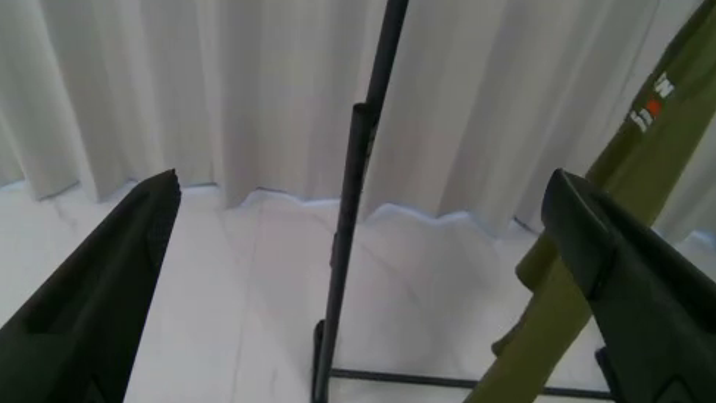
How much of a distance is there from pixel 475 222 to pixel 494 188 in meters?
0.15

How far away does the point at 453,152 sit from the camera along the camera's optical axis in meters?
1.36

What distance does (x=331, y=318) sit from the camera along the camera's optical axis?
2.480 feet

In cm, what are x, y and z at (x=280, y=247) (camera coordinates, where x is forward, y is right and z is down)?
(136.1, -22.2, 13.4)

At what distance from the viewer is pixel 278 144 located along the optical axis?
137.0 cm

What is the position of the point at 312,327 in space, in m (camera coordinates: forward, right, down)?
(1.182, -0.112, 0.312)

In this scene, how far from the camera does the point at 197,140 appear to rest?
1342 millimetres

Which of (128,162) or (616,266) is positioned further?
(128,162)

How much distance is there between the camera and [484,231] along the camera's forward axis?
1.53m

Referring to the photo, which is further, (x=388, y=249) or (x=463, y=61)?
(x=388, y=249)

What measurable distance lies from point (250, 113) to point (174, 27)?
0.962 feet

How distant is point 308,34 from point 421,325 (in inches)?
30.67

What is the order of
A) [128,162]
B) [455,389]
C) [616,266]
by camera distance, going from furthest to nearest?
[128,162], [455,389], [616,266]

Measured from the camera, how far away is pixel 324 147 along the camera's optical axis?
1.36m

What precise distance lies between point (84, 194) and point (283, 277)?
0.66 meters

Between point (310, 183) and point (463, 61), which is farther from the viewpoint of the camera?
point (310, 183)

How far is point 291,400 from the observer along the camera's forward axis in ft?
3.40

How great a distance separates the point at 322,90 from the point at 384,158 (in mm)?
273

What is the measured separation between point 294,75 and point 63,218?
0.77 metres

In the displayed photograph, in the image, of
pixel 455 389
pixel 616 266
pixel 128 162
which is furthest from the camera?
pixel 128 162

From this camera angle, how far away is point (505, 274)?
1.41 meters

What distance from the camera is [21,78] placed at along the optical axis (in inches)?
44.61

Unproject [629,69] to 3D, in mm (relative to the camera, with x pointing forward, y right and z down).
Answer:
(1190, 654, -317)
